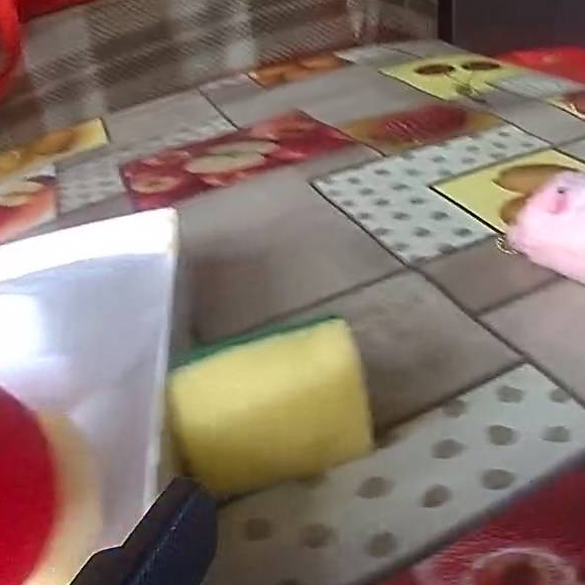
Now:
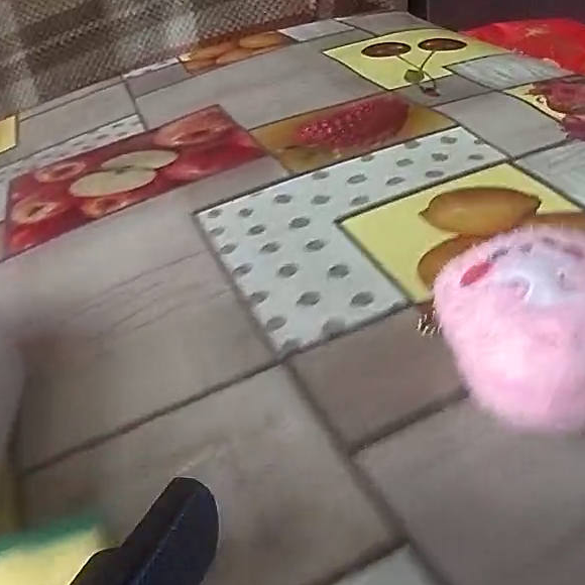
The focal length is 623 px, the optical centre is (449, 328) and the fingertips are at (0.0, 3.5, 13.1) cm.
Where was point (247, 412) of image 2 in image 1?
[394, 296]
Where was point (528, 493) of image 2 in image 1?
out of view
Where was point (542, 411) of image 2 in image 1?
out of view
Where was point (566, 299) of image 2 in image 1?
out of view
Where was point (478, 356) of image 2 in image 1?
[558, 244]
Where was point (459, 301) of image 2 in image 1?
[538, 217]
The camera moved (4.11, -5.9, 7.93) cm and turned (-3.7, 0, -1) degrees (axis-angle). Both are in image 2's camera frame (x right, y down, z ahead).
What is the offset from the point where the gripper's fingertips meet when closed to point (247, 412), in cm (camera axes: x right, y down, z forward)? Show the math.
Same point in image 1: (394, 296)
Lens distortion: small
Without the rotation = (394, 296) rotated by (3.7, 0, 1) degrees = (395, 255)
Shift in y = 255 - 412 = -157 px
Pixels from centre = 255 - 328 = -73 px
Depth = (focal length * move down - pixels from centre * move ahead) / shift = (623 * (-5.9) - (-73) * 7.93) / (-157) = (-3675.7 - (-578.89)) / (-157) = -3096.81 / (-157) = 19.7 cm
Right of the camera ~ -6.7 cm
Down from the camera ~ 2.7 cm
Offset = (right, down, depth) - fingertips = (-6.7, 2.7, 19.7) - (0.0, 3.5, 13.1) = (-6.7, -0.8, 6.6) cm
Between the fingers? no
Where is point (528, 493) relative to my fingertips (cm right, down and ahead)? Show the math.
Same point in image 1: out of view, so can't triangulate
Depth ~ 16.8 cm
Right of the camera ~ 2.2 cm
Down from the camera ~ 4.6 cm
Offset = (right, down, depth) - fingertips = (2.2, 4.6, 16.8) - (0.0, 3.5, 13.1) = (2.2, 1.1, 3.7) cm
Between the fingers? no
